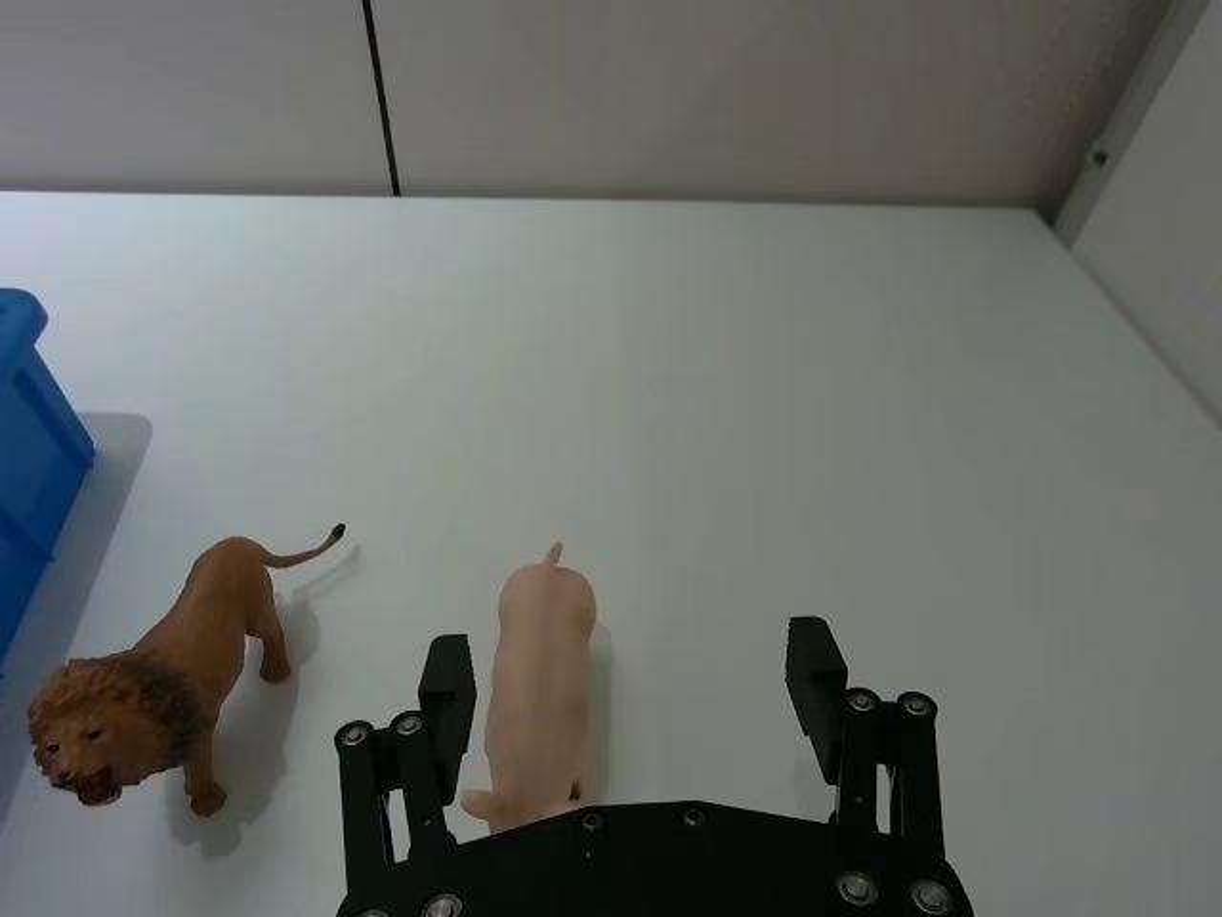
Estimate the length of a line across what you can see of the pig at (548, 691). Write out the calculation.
Actual size ≈ 2.8 cm
Edge pixels: (491, 680), (587, 699)
Size in pixels = sqrt((587 - 491)^2 + (699 - 680)^2) = 98 px
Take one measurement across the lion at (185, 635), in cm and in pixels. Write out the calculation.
Actual size ≈ 7.9 cm
Edge pixels: (101, 806), (235, 537)
Size in pixels = sqrt((235 - 101)^2 + (806 - 537)^2) = 301 px
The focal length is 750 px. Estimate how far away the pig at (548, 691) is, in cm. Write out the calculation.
Depth = focal length * actual size / size in pixels = 750 * 2.8 / 98 = 21.4 cm
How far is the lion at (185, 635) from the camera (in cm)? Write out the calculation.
Depth = focal length * actual size / size in pixels = 750 * 7.9 / 301 = 19.7 cm
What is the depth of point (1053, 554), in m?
0.301
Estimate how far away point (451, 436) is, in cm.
33.3
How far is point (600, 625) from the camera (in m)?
0.273
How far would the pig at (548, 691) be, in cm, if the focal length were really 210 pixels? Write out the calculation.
Depth = focal length * actual size / size in pixels = 210 * 2.8 / 98 = 6.0 cm
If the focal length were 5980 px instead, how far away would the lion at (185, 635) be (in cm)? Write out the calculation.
Depth = focal length * actual size / size in pixels = 5980 * 7.9 / 301 = 157.0 cm
